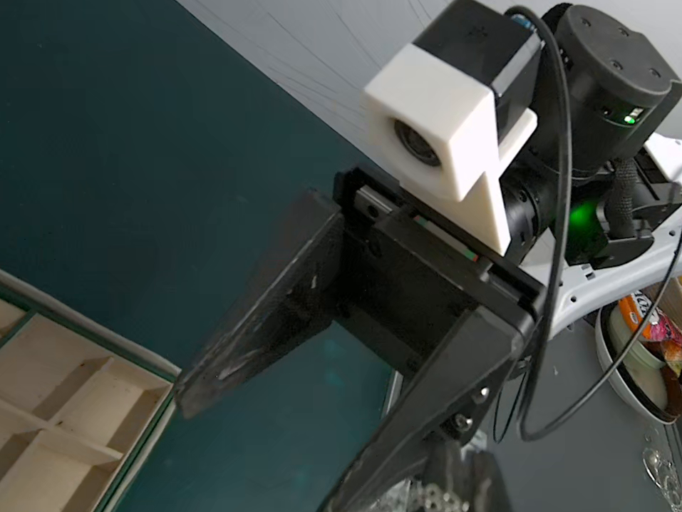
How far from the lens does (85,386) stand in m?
0.327

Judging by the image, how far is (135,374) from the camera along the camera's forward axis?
339mm

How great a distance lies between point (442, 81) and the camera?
136 millimetres

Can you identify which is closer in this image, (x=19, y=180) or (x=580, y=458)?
(x=19, y=180)

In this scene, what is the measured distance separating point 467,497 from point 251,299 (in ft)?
0.394

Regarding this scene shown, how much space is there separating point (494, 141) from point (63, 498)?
283 mm

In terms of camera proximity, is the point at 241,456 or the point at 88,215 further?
the point at 88,215

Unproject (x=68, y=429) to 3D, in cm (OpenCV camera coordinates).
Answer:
(-13.7, 8.4, 31.3)

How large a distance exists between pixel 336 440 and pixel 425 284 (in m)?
0.281

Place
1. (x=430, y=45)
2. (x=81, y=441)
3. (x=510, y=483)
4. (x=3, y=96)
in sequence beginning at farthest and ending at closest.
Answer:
(x=510, y=483)
(x=3, y=96)
(x=81, y=441)
(x=430, y=45)

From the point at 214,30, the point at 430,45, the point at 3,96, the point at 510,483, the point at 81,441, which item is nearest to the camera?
the point at 430,45

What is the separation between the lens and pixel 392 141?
0.501 ft

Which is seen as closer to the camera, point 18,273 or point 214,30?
point 18,273

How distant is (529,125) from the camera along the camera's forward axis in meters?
0.151

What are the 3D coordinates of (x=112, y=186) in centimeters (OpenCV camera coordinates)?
(-18.3, -5.8, 46.5)

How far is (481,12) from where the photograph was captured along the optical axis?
5.73 inches

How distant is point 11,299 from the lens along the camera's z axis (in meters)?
0.328

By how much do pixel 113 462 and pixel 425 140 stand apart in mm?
259

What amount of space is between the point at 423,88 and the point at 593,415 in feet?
2.210

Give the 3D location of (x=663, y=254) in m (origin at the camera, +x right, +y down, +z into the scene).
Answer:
(0.225, 0.001, 0.293)

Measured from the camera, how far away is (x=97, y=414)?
1.070 feet

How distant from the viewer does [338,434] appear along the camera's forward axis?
44.5cm

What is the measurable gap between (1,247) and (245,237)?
17.4 cm
